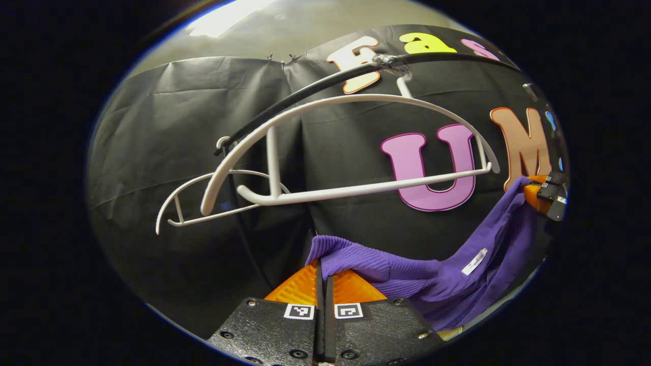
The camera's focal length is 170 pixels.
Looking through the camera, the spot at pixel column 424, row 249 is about 40 cm away.
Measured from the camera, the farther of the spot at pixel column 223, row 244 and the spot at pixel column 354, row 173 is the spot at pixel column 354, row 173.
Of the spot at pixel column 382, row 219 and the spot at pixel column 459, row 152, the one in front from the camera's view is the spot at pixel column 459, row 152.
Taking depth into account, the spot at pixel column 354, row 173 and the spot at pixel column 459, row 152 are 36 cm apart.
